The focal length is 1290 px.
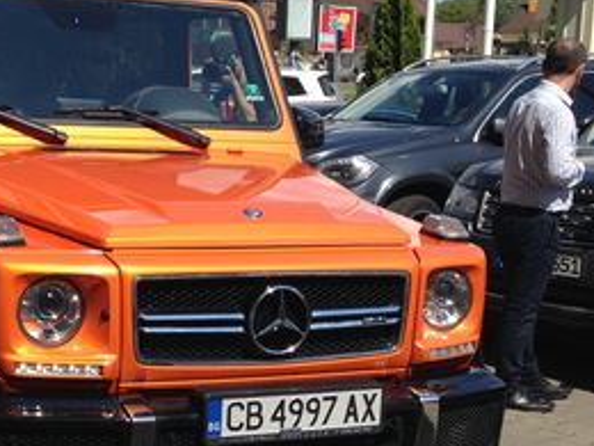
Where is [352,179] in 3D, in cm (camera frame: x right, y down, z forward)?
(39, -31, 928)

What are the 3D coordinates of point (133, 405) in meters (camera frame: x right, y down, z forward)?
(-0.45, 0.50, 3.55)

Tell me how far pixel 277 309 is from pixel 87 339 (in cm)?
57

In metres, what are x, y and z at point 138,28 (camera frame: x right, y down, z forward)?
(-0.64, -0.78, 5.14)

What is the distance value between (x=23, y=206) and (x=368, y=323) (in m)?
1.11

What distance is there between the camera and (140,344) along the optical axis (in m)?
3.61

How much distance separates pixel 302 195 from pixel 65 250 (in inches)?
40.5

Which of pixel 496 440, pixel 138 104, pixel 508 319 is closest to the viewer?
pixel 496 440

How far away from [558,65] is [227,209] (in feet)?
10.5

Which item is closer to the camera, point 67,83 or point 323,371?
point 323,371

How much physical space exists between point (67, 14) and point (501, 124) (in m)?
4.07

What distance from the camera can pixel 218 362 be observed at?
370 centimetres

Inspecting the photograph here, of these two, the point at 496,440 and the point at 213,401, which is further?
the point at 496,440

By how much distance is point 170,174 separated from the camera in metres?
4.41

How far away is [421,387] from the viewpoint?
405cm

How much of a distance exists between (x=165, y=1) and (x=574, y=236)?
3.12 metres

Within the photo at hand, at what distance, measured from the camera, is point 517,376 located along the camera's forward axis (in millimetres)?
6809

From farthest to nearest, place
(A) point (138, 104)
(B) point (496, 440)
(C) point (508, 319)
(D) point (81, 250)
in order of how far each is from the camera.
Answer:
(C) point (508, 319) > (A) point (138, 104) > (B) point (496, 440) > (D) point (81, 250)

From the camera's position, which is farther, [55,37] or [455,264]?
[55,37]

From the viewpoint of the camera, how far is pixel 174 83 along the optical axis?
5.18m

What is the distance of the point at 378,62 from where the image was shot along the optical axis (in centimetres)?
4083

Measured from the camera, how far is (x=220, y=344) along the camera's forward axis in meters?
3.73

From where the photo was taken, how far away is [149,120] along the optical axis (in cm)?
497
